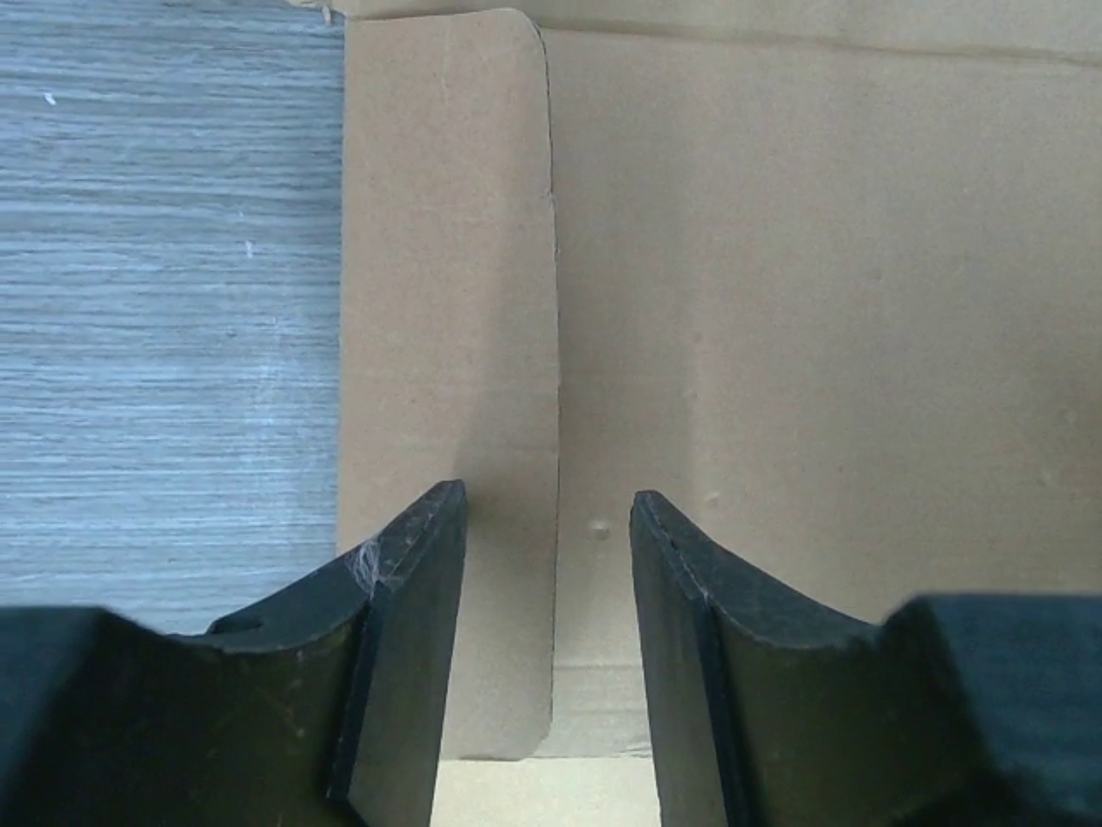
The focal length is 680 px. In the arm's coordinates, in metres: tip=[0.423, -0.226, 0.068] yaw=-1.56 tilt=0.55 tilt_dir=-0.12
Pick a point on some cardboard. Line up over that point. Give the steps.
Cardboard: at (450, 317)
Spot straight below the gripper: (534, 445)
Gap right in the image ~ -0.022 m
Gap up in the image ~ 0.032 m
Image right, in the arm's axes = (cos(yaw), sin(yaw)) = (cos(-1.56), sin(-1.56)) = (0.011, -1.000)
Image up, in the arm's axes = (-sin(yaw), cos(yaw)) = (1.000, 0.011)
Move = gap right * image right + gap up * image up = -0.022 * (0.011, -1.000) + 0.032 * (1.000, 0.011) = (0.032, 0.022) m
Target = tip + move = (0.423, -0.226) + (0.032, 0.022) = (0.455, -0.204) m
Length of the move = sqrt(0.032**2 + 0.022**2) = 0.039 m
Lined up before moving (within 0.02 m)? 0.039 >= 0.02, so no
